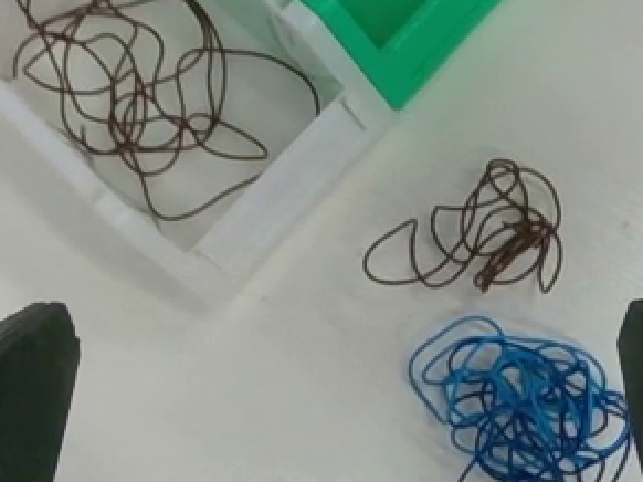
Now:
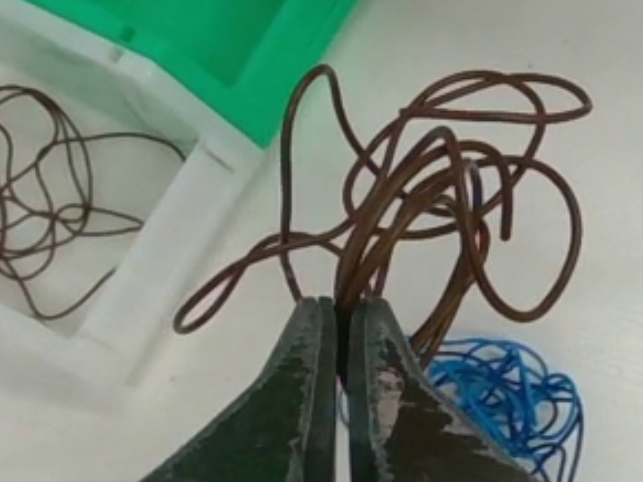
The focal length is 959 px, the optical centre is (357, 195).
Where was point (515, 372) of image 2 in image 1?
[579, 378]
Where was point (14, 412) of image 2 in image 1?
[115, 293]
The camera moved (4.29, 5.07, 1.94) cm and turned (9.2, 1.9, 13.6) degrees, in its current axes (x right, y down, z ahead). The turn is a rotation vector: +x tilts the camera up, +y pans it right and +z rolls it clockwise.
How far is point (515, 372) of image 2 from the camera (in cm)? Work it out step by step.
Same point in image 1: (579, 378)
Lens distortion: small
Without the rotation = (579, 378) rotated by (-9.2, -1.9, -13.6) degrees = (611, 484)
Parallax in y = 484 - 372 = 112 px
Pixels from centre = 484 - 195 = 289 px
Depth = (focal length * move down - pixels from centre * move ahead) / parallax = (959 * 5.07 - 289 * 1.94) / 112 = (4862.13 - 560.66) / 112 = 4301.47 / 112 = 38.4 cm
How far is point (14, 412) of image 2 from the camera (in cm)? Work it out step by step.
Same point in image 1: (115, 293)
Lens distortion: small
Without the rotation = (115, 293) rotated by (-9.2, -1.9, -13.6) degrees = (122, 514)
Parallax in x = 122 - 14 = 108 px
Pixels from centre = 122 - 357 = -235 px
Depth = (focal length * move right - pixels from centre * move ahead) / parallax = (959 * 4.29 - (-235) * 1.94) / 108 = (4114.11 - (-455.9)) / 108 = 4570.01 / 108 = 42.3 cm
